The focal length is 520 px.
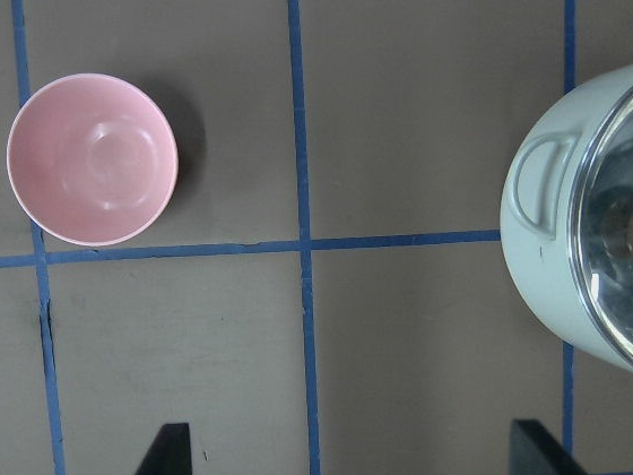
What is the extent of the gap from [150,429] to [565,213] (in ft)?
1.31

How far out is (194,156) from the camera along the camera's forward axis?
1.533 feet

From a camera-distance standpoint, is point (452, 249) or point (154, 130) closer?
point (154, 130)

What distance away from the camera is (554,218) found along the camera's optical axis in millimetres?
359

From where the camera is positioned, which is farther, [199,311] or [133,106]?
[199,311]

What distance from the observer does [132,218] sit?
1.464 ft

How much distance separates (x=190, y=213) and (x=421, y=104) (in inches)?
8.99

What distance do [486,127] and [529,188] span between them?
10.9 cm

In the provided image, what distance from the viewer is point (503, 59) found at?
46.7cm

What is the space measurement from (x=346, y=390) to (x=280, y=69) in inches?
11.75

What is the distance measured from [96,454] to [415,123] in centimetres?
42.6

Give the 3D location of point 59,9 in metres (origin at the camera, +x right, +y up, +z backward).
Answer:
(-0.225, 0.199, -0.455)

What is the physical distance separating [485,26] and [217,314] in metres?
0.35

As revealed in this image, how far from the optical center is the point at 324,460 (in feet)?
1.61

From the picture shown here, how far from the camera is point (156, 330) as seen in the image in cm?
47.9

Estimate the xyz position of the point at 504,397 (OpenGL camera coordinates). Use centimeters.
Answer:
(17.6, -15.0, -49.1)

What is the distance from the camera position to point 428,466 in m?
0.49

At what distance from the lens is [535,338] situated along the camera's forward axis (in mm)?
488

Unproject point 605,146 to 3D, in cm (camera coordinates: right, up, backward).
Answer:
(18.8, 5.9, -34.4)

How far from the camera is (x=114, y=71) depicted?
0.46 metres
